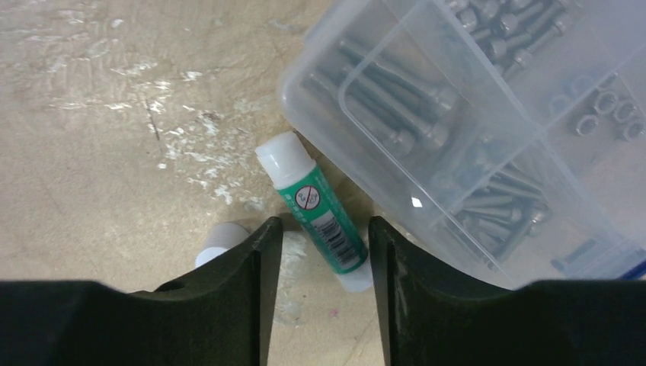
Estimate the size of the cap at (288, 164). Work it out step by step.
Real size ≈ 1.9 cm
Edge pixels: (272, 138), (298, 180)
Size in the image = sqrt((298 - 272)^2 + (180 - 138)^2) = 49 px
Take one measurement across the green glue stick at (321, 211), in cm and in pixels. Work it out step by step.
Real size ≈ 1.8 cm
Edge pixels: (301, 225), (338, 200)
Size in the image = sqrt((338 - 301)^2 + (225 - 200)^2) = 45 px
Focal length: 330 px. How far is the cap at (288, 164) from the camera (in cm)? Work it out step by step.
Distance from the camera = focal length * real size / size in the image = 330 * 1.9 / 49 = 12.8 cm
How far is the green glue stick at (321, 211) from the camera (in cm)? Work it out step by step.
Distance from the camera = focal length * real size / size in the image = 330 * 1.8 / 45 = 13.2 cm
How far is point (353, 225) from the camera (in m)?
0.147
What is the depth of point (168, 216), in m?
0.149
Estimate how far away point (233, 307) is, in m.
0.063
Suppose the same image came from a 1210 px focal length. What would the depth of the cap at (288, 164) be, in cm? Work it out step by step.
Distance from the camera = focal length * real size / size in the image = 1210 * 1.9 / 49 = 46.9 cm
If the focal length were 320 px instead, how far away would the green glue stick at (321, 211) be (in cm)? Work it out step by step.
Distance from the camera = focal length * real size / size in the image = 320 * 1.8 / 45 = 12.8 cm
